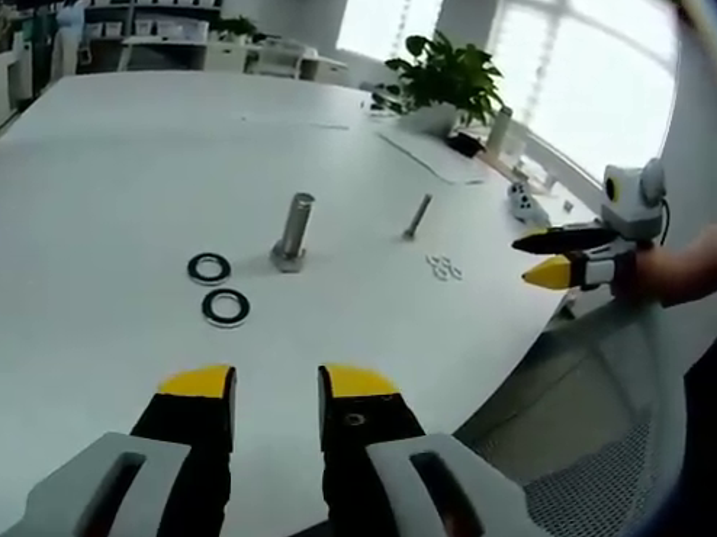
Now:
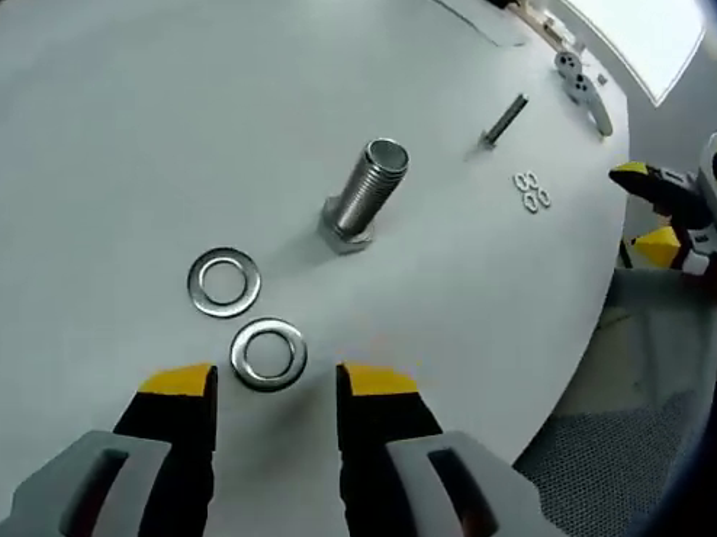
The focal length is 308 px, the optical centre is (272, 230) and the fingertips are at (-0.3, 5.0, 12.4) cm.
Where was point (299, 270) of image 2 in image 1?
[254, 274]
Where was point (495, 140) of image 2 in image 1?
[414, 231]
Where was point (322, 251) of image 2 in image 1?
[271, 268]
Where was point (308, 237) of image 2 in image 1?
[263, 259]
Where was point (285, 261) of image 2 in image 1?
[247, 268]
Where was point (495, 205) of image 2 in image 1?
[407, 269]
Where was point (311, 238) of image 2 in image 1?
[265, 260]
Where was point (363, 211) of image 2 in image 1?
[294, 237]
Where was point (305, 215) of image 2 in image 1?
[264, 251]
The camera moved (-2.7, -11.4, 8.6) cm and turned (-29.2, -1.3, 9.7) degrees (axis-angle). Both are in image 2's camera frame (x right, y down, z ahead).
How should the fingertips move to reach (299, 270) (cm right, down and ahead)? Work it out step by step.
Same point in image 1: (254, 274)
Lens distortion: small
Corrected for the turn = (254, 274) rotated by (29.2, 1.3, -9.7) degrees = (254, 114)
Parallax in y = 114 - 270 = -156 px
Pixels from centre = 114 - 230 = -116 px
Depth = (focal length · move down - pixels from centre · move ahead) / parallax = (308 · (-11.4) - (-116) · 8.6) / (-156) = (-3511.2 - (-997.6)) / (-156) = -2513.6 / (-156) = 16.1 cm
Right of the camera = (x - centre x) · depth / focal length = (299 - 272) · 16.1 / 308 = 1.4 cm
Down from the camera = (y - centre y) · depth / focal length = (270 - 230) · 16.1 / 308 = 2.1 cm
Offset = (right, down, depth) - fingertips = (1.4, 2.1, 16.1) - (-0.3, 5.0, 12.4) = (1.7, -2.9, 3.7) cm
Is that point where the fingertips would close? no
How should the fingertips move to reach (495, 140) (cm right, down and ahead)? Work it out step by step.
Same point in image 1: (414, 231)
Lens distortion: too large to triangulate
Depth ≈ 20.4 cm
Right of the camera ≈ 19.1 cm
Down from the camera ≈ -7.8 cm
Offset = (right, down, depth) - fingertips = (19.1, -7.8, 20.4) - (-0.3, 5.0, 12.4) = (19.4, -12.8, 8.0) cm
Is that point where the fingertips would close? no
